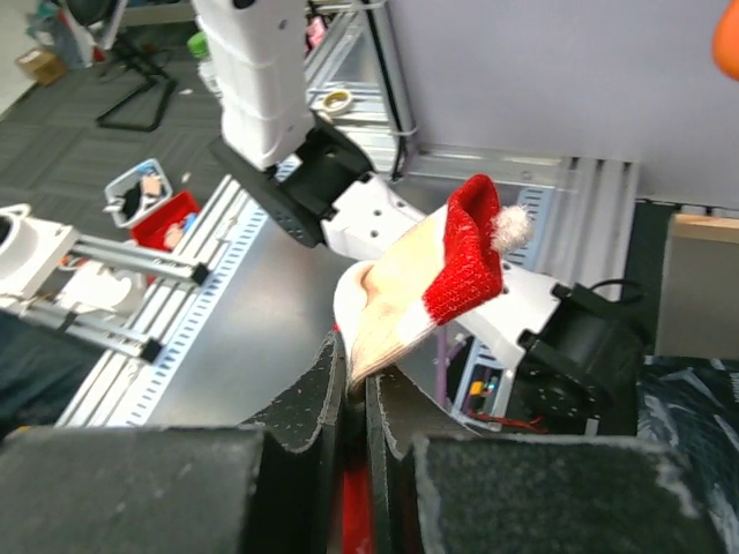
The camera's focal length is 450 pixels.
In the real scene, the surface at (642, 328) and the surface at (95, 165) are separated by 273.0 cm, point to point.
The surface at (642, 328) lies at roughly 31.5 cm from the camera.
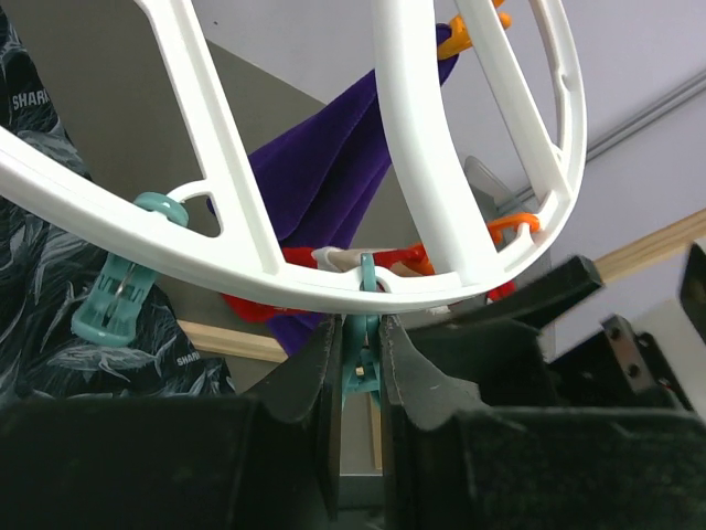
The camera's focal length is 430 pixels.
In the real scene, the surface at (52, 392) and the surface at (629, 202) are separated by 114.1 cm, point to point.
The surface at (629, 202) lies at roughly 101.1 cm from the camera.
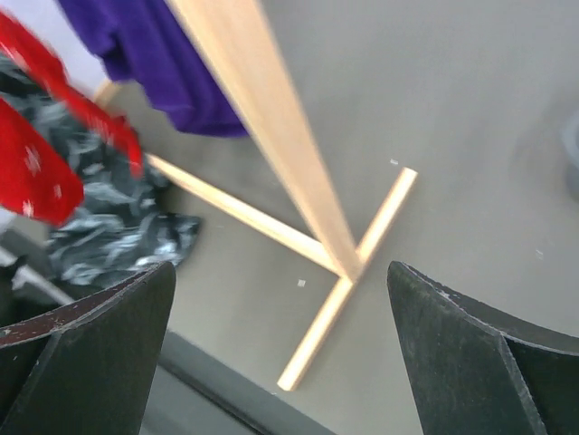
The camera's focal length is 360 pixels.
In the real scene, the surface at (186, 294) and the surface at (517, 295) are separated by 36.7 cm, point to point.
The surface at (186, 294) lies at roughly 44.8 cm from the camera.
